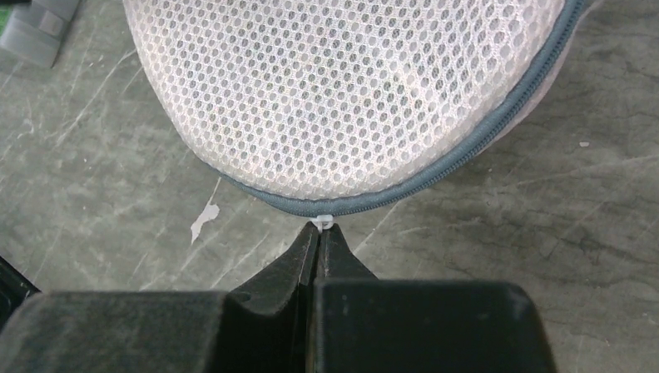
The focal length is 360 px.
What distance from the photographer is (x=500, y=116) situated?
4.09 inches

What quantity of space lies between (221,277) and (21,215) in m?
0.243

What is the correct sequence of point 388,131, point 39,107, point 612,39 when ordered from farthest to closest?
point 39,107, point 612,39, point 388,131

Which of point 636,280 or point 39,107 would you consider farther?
point 39,107

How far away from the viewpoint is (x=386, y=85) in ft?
0.376

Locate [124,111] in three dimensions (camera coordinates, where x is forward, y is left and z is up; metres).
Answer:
(0.323, 0.182, 0.067)

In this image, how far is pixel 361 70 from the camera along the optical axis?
11.7 cm

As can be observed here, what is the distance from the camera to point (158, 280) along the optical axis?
27.2cm

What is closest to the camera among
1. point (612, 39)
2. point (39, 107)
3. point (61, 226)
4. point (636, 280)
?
point (636, 280)

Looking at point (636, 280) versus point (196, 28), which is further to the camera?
point (636, 280)

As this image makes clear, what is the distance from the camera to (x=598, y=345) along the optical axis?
0.168 meters

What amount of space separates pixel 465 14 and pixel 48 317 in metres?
0.114

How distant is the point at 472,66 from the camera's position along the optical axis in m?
0.103

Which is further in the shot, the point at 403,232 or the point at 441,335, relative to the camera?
the point at 403,232

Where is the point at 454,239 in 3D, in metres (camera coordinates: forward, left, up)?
(0.201, -0.070, -0.030)

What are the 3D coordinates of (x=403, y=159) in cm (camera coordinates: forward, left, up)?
(11.2, -2.3, 0.8)

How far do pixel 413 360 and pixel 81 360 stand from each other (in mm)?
28

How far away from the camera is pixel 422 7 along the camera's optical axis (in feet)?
0.357

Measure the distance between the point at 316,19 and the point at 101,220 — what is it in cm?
27.6

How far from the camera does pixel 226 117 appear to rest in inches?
5.14

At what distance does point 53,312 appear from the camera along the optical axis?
0.033 metres

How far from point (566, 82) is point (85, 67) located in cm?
41.0

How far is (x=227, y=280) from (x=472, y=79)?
8.16 inches
